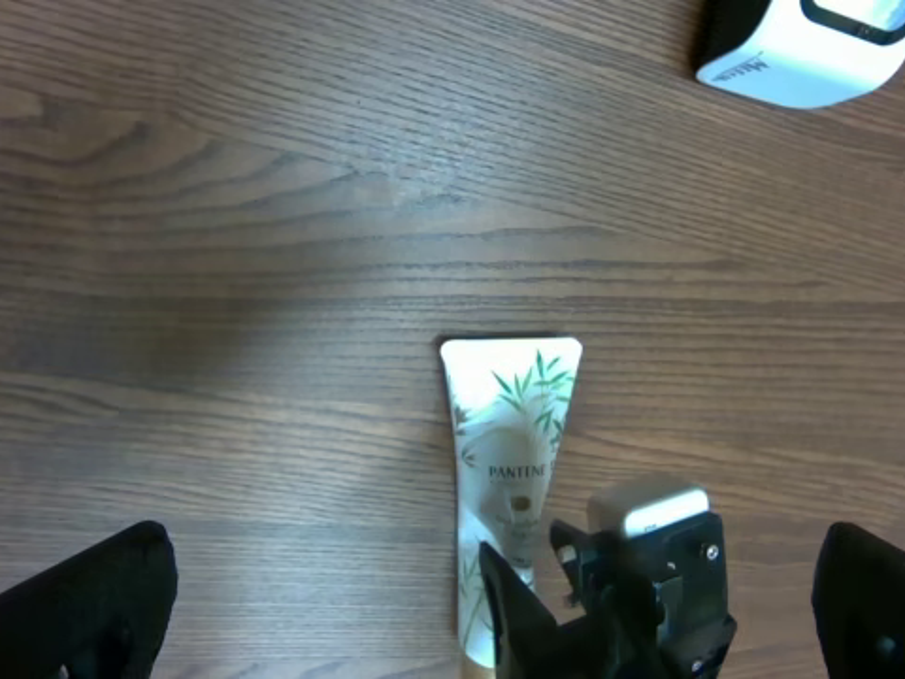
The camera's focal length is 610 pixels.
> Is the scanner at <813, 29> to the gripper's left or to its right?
right
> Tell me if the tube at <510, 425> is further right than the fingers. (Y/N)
Y
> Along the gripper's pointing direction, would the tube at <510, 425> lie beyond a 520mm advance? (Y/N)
N
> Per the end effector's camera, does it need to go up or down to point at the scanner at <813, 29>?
up
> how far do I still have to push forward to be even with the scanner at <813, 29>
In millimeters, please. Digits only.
245
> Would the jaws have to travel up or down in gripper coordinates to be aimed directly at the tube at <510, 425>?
down
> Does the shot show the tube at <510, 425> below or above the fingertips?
above
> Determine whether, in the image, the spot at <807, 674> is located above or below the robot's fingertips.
below
